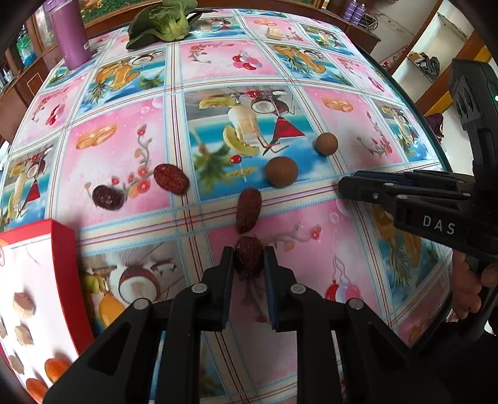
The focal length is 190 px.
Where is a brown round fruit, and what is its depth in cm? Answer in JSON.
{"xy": [280, 170], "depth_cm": 13.4}
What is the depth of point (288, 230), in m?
0.14
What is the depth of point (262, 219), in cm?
14.0
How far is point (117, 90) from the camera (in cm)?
16.4
